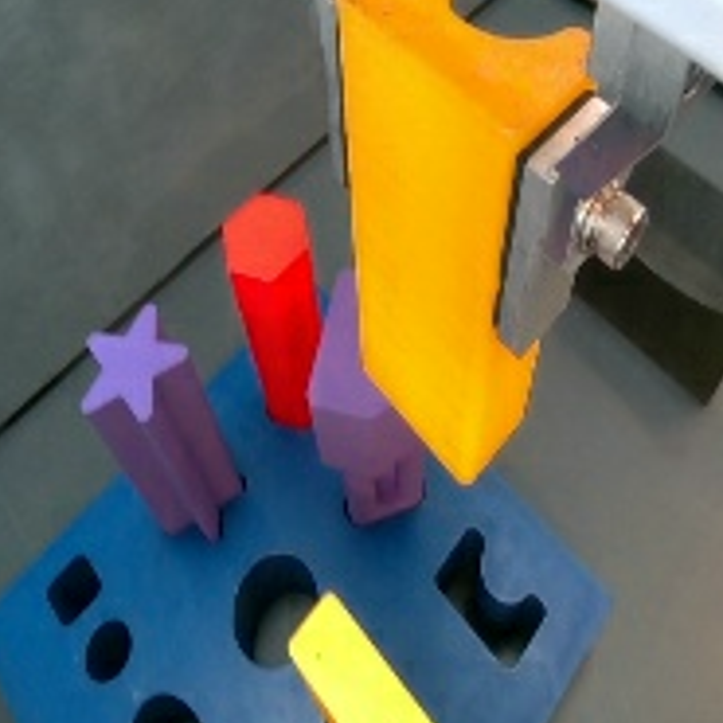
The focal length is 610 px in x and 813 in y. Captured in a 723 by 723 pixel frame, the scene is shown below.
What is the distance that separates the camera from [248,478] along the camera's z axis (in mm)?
343

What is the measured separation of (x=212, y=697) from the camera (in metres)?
0.296

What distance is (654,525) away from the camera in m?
0.364

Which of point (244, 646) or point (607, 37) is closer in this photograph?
point (607, 37)

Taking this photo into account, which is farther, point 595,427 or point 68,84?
point 68,84

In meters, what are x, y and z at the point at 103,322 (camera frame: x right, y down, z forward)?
(-0.183, -0.021, 0.446)

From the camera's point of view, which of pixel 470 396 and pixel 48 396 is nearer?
pixel 470 396

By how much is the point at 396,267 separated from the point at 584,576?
0.674 feet

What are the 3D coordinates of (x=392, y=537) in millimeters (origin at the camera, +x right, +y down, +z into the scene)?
(17, 69, 322)

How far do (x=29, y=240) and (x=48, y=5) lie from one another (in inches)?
4.65

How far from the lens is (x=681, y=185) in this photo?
1.440ft

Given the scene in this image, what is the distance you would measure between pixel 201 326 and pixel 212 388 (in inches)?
3.67

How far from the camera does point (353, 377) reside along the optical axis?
24.6 cm

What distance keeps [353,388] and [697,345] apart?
0.830 ft

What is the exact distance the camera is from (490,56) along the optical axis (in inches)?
4.68

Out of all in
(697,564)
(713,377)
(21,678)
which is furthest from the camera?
(713,377)

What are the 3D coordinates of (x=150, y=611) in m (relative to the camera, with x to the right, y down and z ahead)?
(-0.106, 0.095, 0.316)

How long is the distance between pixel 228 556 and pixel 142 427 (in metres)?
0.097

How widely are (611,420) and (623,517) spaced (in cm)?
5.2

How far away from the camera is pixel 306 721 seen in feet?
0.945

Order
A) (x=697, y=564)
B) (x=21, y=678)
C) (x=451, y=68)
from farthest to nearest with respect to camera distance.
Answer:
(x=697, y=564) → (x=21, y=678) → (x=451, y=68)

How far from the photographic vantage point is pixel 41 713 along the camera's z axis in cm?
30.0

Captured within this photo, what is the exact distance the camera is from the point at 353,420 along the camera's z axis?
24.1cm
